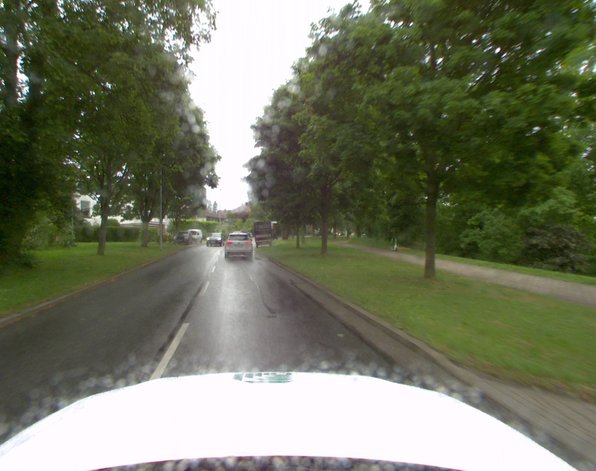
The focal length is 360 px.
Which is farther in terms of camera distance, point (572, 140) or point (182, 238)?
point (182, 238)

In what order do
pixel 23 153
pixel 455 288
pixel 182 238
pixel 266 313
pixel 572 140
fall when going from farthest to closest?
1. pixel 182 238
2. pixel 23 153
3. pixel 572 140
4. pixel 455 288
5. pixel 266 313

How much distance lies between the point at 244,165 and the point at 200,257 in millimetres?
7614

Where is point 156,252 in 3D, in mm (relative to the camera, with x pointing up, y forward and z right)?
(-1179, 24146, -9833)

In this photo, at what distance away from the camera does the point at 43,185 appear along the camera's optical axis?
12565 millimetres

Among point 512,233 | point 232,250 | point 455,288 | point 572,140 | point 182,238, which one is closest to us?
point 455,288

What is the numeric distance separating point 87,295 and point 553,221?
26793mm

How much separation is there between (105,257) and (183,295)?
12.1m

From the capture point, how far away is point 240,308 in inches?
298

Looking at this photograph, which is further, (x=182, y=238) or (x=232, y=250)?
(x=182, y=238)

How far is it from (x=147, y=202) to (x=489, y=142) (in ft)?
89.0

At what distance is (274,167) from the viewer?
19933 millimetres

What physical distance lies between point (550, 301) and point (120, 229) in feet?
146

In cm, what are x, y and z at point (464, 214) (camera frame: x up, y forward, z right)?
(199, 3602, 1517)

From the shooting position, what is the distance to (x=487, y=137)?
373 inches

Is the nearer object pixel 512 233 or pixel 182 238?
pixel 512 233

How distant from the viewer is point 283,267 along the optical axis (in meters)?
16.7

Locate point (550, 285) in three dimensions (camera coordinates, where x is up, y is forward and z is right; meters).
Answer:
(-1.50, 12.10, 7.57)

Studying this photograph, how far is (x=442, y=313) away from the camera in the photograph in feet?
20.7

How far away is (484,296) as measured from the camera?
8.32 m

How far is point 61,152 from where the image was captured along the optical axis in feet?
31.8

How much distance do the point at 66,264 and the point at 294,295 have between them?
38.4 ft

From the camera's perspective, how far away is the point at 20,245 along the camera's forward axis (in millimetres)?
12366
